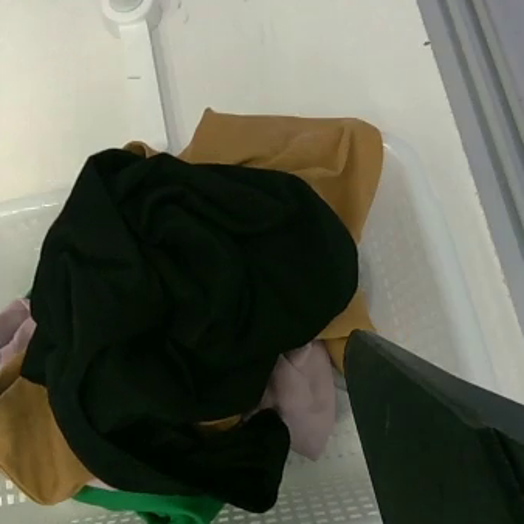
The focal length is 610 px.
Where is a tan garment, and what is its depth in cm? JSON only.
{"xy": [337, 154], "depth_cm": 42.0}
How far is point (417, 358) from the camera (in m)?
0.118
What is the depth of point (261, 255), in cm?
36.4
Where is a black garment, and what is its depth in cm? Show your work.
Pixel: (182, 273)
Edges: (161, 492), (214, 165)
Size in the image = √((214 − 161)² + (492 − 165)²) = 331 px
Real size ≈ 20.3 cm
Depth = focal length × real size / size in the image = 610 × 20.3 / 331 = 37.4 cm
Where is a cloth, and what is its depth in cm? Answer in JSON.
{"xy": [175, 518], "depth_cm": 38.8}
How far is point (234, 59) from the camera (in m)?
0.591
